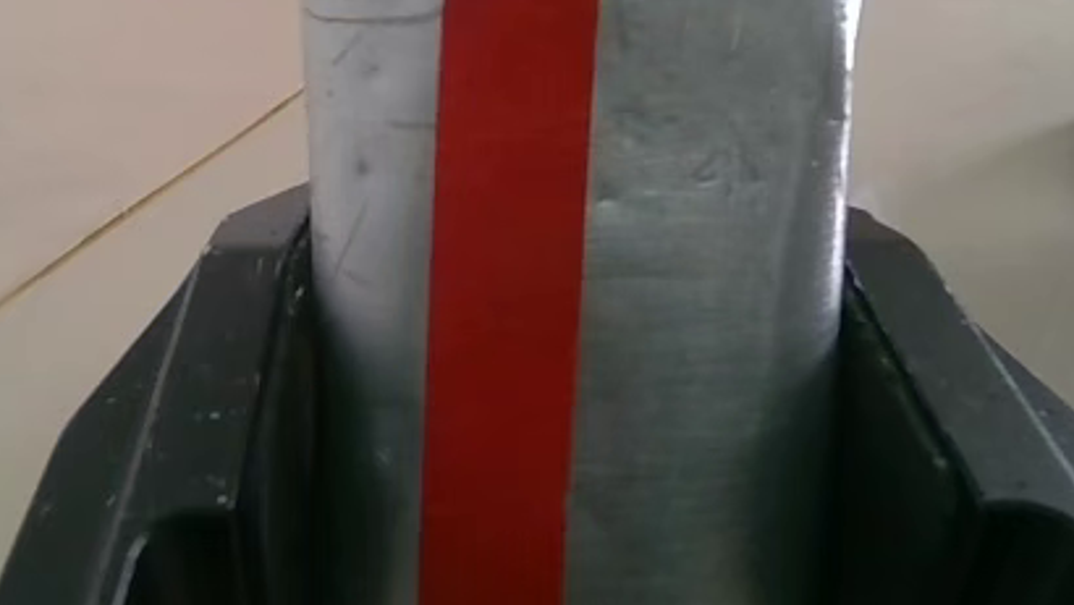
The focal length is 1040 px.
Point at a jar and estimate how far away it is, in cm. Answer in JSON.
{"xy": [580, 182], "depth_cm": 6.1}
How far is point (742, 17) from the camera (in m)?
0.06
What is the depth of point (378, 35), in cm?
6.6
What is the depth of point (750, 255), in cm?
6.4
